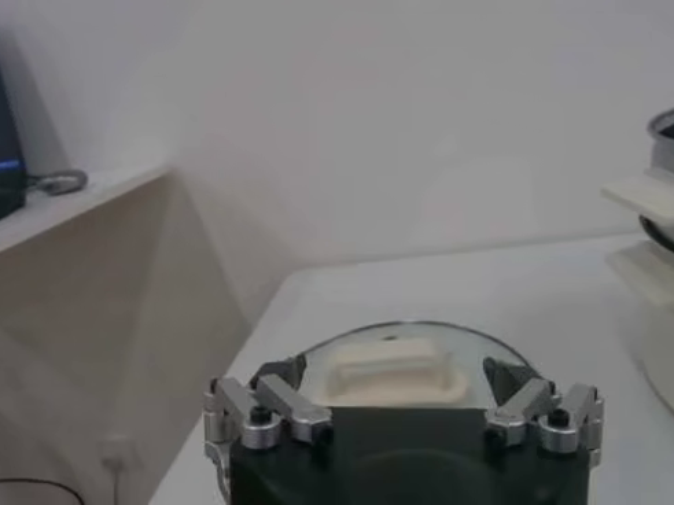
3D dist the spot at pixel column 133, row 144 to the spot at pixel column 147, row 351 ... 0.409 metres
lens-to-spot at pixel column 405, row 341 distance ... 0.391 metres
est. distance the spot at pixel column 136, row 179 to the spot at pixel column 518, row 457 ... 0.658 metres
